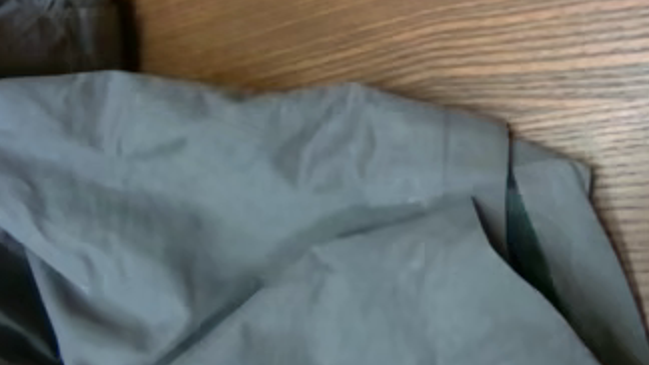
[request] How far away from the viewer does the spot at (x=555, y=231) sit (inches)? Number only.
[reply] 10.5
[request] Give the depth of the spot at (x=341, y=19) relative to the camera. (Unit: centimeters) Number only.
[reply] 32.4
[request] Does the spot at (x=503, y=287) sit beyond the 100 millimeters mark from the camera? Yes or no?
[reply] yes
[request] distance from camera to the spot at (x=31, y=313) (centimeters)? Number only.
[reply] 36.0
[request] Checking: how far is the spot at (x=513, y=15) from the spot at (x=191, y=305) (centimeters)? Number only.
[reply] 19.7
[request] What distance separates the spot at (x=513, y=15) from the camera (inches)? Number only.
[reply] 11.0
